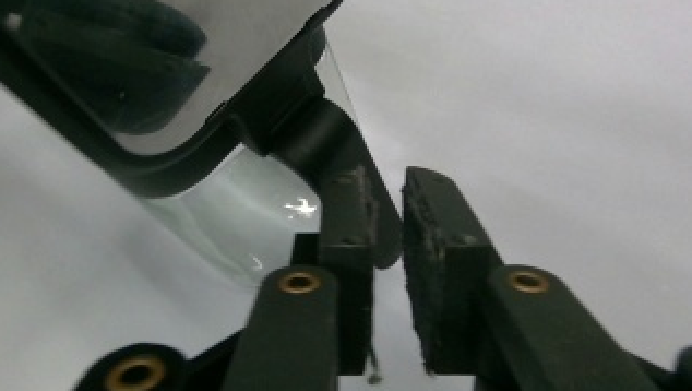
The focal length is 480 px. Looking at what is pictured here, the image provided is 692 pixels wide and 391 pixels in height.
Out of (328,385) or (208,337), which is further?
(208,337)

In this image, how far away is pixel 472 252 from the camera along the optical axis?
73 millimetres

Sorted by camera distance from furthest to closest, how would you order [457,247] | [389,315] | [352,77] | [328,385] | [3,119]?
[3,119]
[352,77]
[389,315]
[457,247]
[328,385]

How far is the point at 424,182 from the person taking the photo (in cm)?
9.5

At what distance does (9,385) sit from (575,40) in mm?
266

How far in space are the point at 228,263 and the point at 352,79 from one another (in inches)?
4.01

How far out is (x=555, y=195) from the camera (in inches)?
6.45

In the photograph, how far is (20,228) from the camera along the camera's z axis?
0.23 meters

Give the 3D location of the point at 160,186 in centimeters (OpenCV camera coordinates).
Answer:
(-4.4, -0.2, 11.3)

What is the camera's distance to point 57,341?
188 mm

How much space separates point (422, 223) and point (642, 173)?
116mm

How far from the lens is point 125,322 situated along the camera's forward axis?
0.603 feet

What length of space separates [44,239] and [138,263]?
0.06 metres

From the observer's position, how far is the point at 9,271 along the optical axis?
0.708 feet

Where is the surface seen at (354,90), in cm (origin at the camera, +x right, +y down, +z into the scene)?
(0.4, -4.8, 21.8)

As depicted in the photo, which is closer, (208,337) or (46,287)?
(208,337)

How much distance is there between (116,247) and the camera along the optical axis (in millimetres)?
206

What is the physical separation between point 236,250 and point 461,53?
130mm

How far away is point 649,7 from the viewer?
0.20m

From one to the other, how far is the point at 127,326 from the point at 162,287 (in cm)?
1.9

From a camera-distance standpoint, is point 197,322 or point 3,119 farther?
point 3,119

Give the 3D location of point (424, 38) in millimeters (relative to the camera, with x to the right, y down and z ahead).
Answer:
(38, -75, 225)

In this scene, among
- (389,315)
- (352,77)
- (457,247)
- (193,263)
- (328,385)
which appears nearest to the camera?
(328,385)
